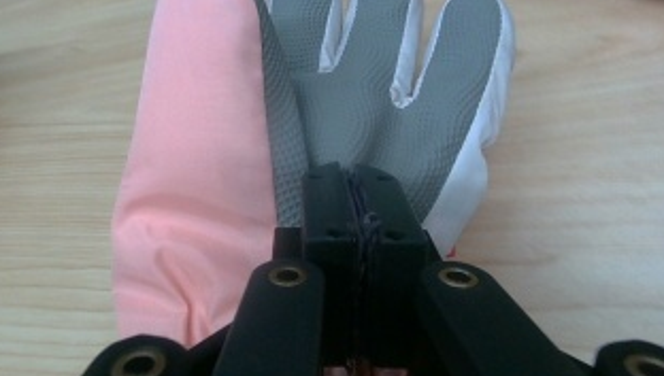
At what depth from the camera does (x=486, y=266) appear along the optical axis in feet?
0.511

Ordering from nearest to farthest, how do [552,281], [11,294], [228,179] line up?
[228,179] < [552,281] < [11,294]

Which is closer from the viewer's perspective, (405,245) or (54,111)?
(405,245)

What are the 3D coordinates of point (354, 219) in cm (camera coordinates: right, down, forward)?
(0.4, 0.6, 8.5)

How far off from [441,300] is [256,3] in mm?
101

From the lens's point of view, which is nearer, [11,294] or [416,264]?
[416,264]

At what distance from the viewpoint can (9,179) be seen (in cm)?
24.0

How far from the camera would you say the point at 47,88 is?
0.279 meters

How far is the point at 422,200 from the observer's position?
0.386 ft

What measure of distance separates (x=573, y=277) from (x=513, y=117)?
0.216 feet

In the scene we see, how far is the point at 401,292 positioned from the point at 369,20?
115mm

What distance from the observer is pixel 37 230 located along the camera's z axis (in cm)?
21.5

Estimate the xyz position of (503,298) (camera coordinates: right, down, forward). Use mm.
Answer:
(25, 16, 69)

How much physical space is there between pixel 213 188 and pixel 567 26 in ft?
0.557

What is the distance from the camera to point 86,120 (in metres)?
0.251

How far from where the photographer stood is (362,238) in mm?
81

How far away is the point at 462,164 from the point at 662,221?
7.9cm

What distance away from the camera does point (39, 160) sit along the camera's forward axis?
243mm

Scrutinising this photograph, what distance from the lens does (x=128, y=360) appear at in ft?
0.187

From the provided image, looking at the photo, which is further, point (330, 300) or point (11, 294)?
point (11, 294)

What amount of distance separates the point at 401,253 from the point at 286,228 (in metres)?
0.026

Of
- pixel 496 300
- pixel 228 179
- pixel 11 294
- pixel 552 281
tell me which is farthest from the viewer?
pixel 11 294

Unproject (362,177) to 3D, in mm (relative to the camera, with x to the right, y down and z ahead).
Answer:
(6, -2, 97)
